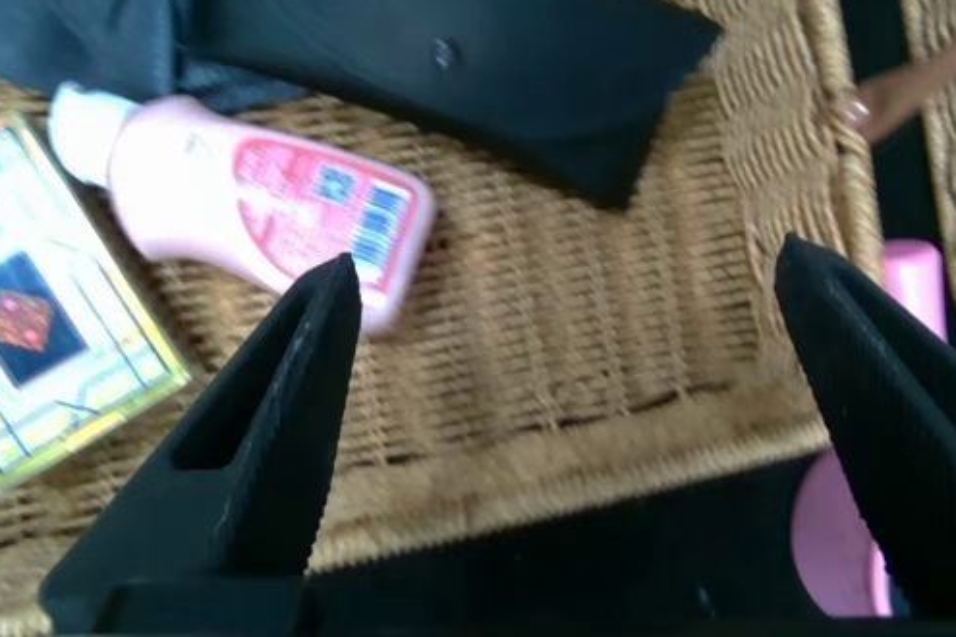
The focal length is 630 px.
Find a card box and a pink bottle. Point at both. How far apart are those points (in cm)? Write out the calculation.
Card box: pixel (28, 300), depth ~ 18.2 cm
Pink bottle: pixel (259, 193), depth ~ 18.7 cm
Difference across the image ~ 7.4 cm
Depth difference = 18.7 - 18.2 = 0.5 cm
Distance = sqrt(difference across the image**2 + depth difference**2) = sqrt(7.4**2 + 0.5**2) = 7.4 cm
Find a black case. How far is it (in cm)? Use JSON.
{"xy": [472, 58], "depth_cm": 19.8}
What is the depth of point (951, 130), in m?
0.266
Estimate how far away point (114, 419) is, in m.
0.185
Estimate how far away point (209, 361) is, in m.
0.209
